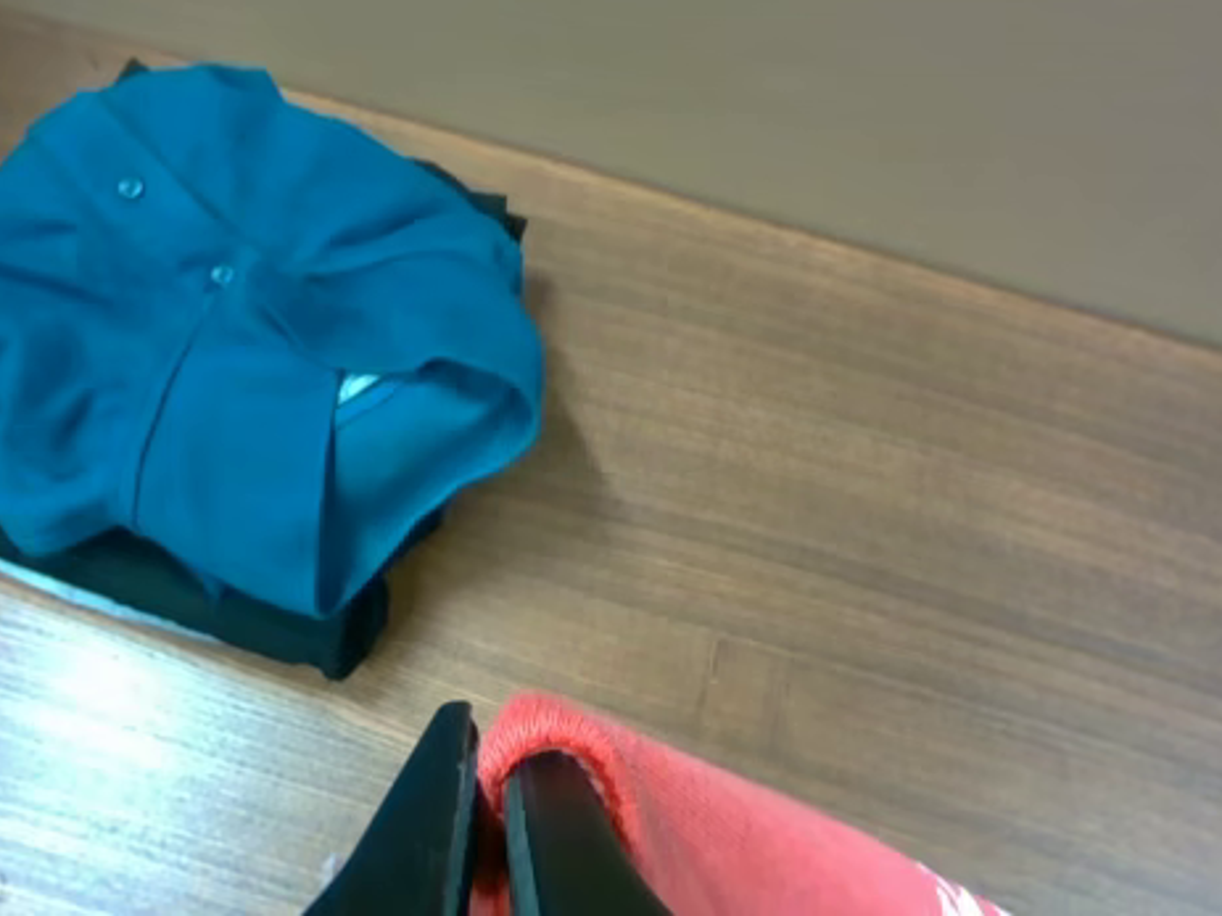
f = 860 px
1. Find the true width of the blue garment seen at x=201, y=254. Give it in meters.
Looks like 0.235 m.
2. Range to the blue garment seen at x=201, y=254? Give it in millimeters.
Looks like 381 mm.
